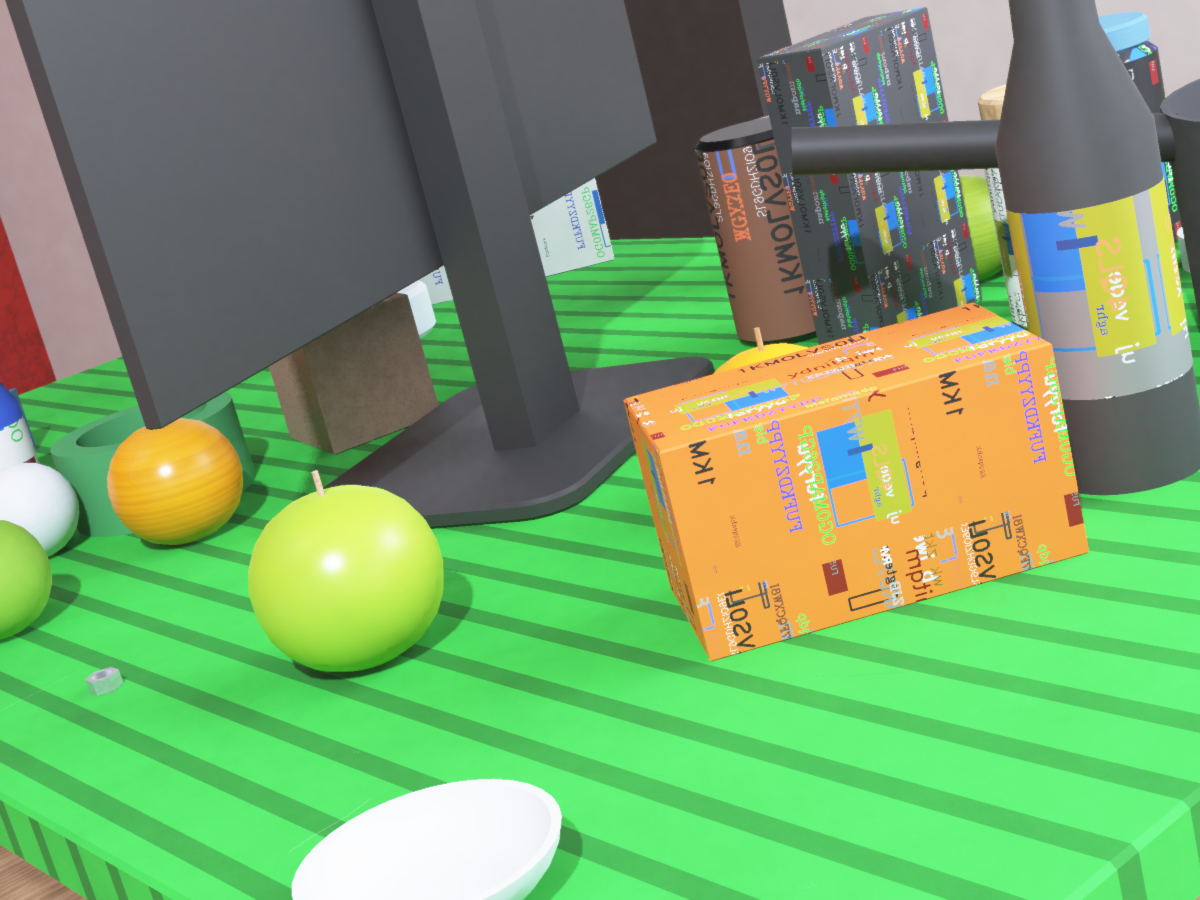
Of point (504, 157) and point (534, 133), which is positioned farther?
point (534, 133)

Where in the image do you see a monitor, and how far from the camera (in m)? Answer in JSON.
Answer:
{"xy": [348, 200], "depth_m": 0.868}

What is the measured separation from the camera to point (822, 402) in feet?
2.14

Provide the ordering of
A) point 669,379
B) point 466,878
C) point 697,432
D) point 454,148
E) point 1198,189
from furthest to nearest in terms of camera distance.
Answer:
point 669,379 > point 454,148 > point 1198,189 > point 697,432 > point 466,878

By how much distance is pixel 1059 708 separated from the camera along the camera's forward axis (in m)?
0.57

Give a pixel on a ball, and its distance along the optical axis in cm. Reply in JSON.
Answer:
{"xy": [39, 503], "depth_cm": 99.0}

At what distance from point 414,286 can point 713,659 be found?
0.71m

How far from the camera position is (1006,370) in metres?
0.65

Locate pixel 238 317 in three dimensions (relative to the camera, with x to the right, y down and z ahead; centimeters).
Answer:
(-15.4, -5.6, 78.7)

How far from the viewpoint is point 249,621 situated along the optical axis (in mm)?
833

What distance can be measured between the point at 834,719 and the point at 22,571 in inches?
17.56

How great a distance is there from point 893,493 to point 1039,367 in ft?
0.22

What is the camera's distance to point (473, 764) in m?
0.63

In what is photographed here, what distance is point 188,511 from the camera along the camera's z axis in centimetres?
94.6

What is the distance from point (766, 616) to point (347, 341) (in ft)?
1.54

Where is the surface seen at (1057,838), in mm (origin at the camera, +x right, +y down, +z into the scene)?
(124, 105, 501)

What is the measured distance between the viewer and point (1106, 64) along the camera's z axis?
687 mm

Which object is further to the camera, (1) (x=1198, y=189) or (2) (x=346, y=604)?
(1) (x=1198, y=189)

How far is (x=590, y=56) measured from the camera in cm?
110.7
